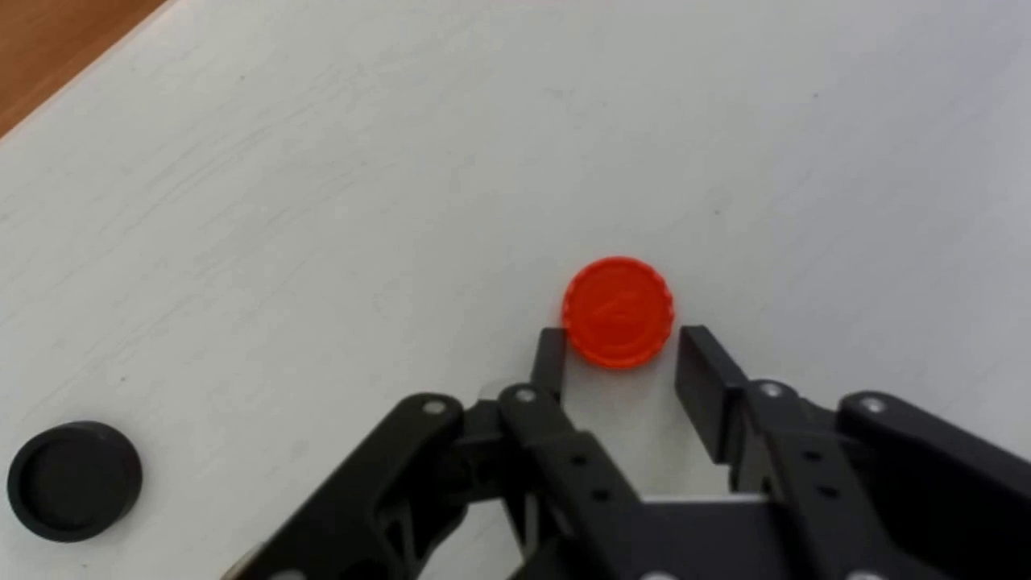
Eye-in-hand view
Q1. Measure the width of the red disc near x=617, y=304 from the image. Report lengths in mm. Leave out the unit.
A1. 31

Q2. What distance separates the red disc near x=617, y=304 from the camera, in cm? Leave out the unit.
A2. 16.6

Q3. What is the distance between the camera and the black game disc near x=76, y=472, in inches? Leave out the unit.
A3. 6.2

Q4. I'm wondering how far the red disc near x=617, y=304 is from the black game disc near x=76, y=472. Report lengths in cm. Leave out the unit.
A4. 15.3

